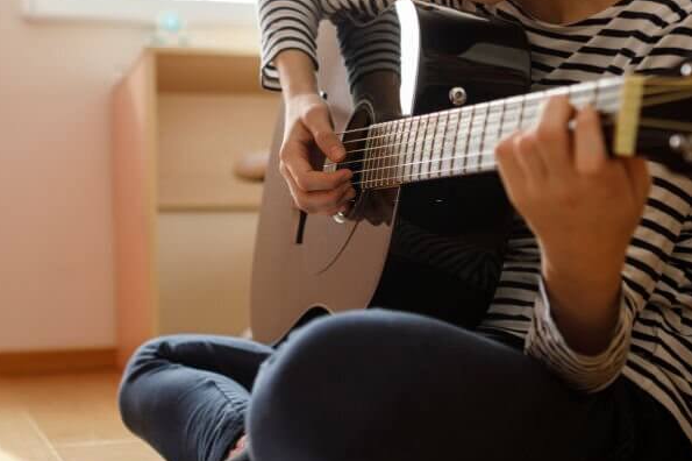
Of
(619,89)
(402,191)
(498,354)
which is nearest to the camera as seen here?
(619,89)

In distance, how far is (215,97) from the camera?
2.62 meters

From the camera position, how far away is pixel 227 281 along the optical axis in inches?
103

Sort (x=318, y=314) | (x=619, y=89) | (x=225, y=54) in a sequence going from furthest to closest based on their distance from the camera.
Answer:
(x=225, y=54)
(x=318, y=314)
(x=619, y=89)

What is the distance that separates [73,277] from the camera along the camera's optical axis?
2.48 m

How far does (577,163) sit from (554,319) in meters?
0.16

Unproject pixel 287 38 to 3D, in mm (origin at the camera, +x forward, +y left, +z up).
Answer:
(1211, 70, 229)

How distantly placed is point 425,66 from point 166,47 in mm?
1380

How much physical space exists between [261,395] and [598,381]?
0.25 metres

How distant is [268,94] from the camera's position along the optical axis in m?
2.67

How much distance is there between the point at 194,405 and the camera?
1061 millimetres

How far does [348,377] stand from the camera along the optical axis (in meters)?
0.67

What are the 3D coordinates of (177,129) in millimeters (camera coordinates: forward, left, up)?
(2581, 427, 255)

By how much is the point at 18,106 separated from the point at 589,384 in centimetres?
198

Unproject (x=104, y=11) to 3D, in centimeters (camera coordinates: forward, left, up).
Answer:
(252, 60, 55)

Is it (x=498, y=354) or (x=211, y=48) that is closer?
(x=498, y=354)

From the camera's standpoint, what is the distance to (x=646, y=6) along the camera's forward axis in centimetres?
87

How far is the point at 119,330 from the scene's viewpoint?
2.49 m

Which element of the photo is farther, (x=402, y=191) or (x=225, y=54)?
(x=225, y=54)

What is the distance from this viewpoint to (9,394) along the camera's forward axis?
6.66 feet

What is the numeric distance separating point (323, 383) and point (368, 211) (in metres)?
0.34

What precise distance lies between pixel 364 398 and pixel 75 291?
6.34 feet

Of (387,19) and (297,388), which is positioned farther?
(387,19)
